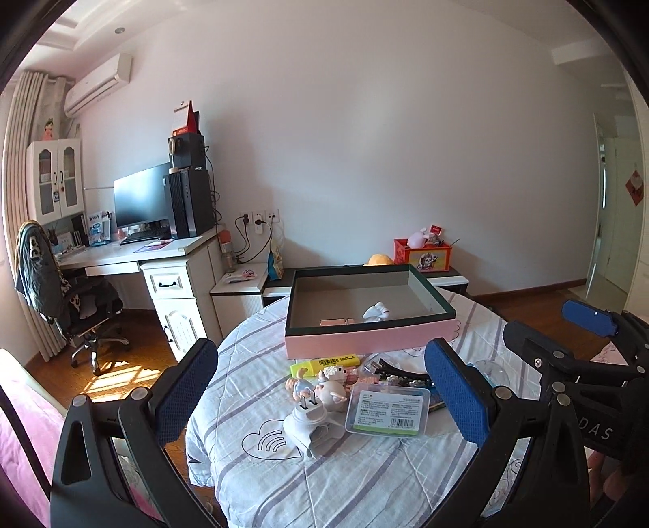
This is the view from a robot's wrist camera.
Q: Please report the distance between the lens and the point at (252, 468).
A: 0.193 m.
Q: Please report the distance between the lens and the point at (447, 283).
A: 1.273 m.
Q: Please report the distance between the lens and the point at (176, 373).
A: 0.075 m.
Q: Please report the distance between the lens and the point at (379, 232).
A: 1.548 m.
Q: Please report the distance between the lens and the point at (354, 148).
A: 1.377 m.
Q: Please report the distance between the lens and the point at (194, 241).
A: 1.131 m.
